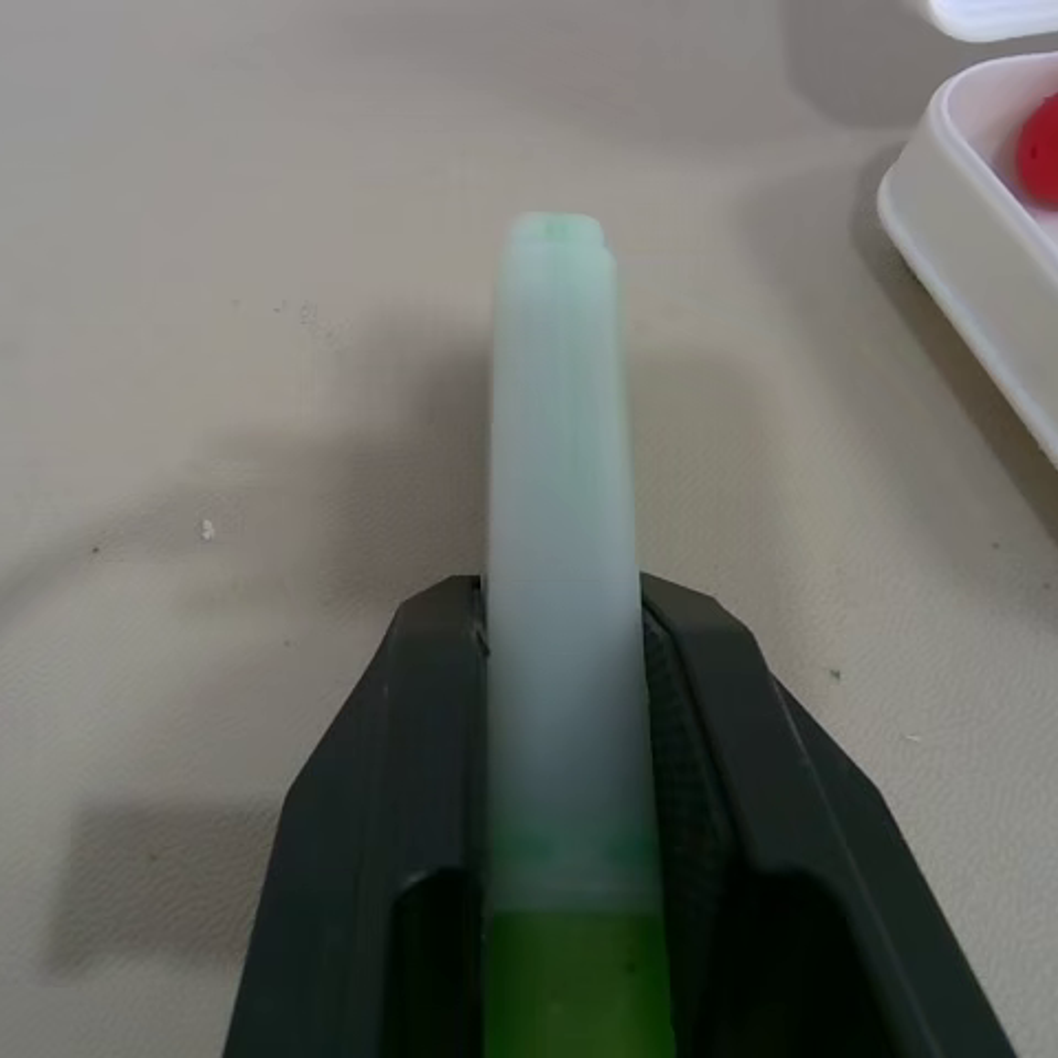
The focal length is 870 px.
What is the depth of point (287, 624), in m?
0.109
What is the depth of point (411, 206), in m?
0.146
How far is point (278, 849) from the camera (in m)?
0.062
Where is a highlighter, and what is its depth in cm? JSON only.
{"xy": [560, 552], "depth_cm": 8.7}
